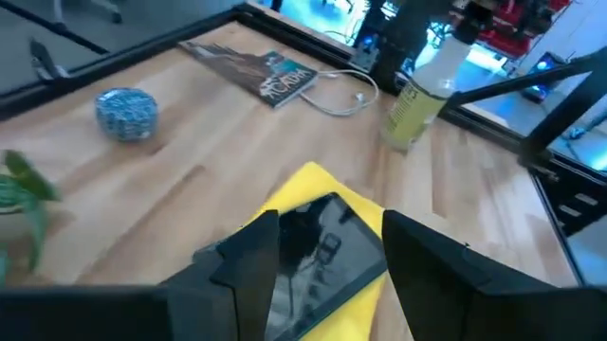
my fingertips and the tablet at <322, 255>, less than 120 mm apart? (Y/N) N
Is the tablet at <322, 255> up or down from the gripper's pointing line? down
